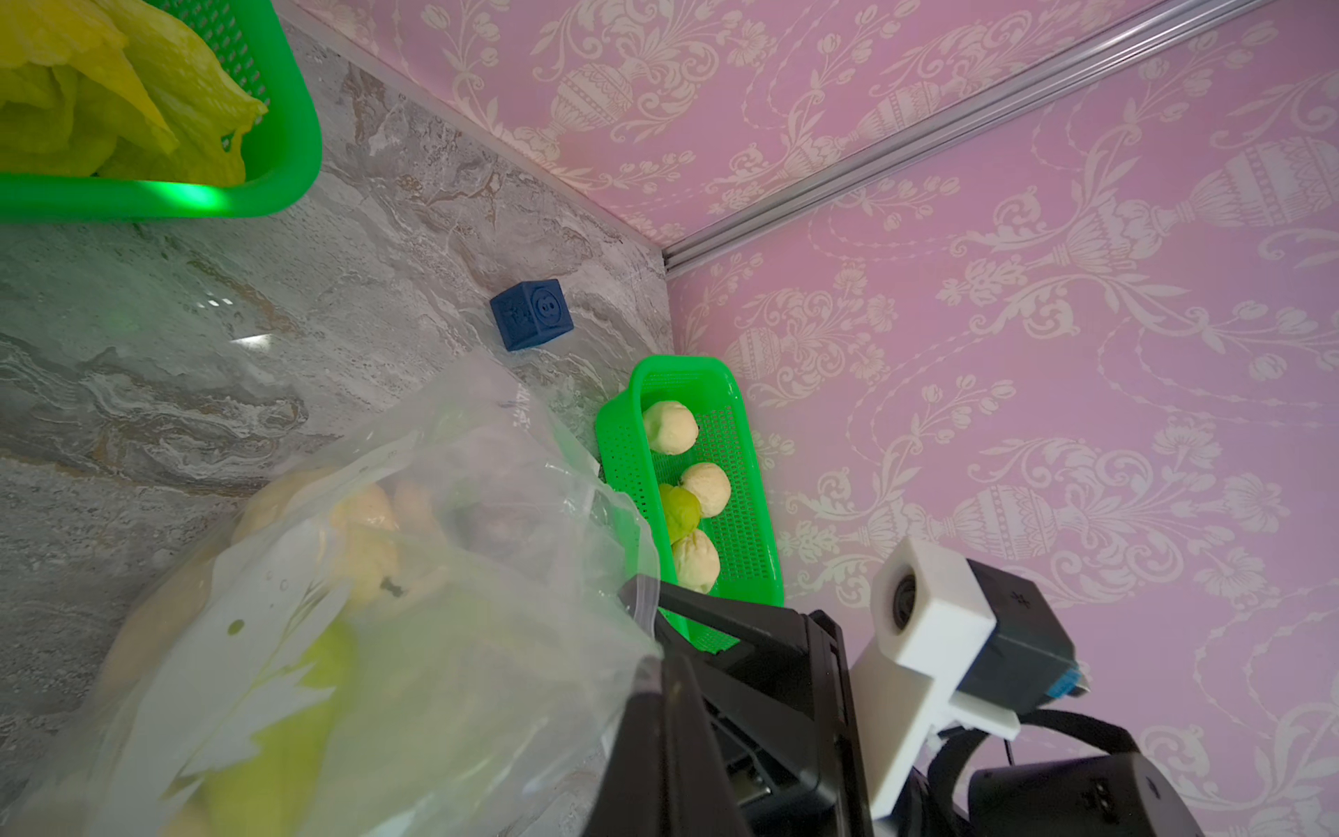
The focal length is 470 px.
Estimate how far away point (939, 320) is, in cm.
61.8
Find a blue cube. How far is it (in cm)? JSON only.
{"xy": [532, 315], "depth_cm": 46.6}
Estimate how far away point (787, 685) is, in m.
0.20
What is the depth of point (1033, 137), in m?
0.57
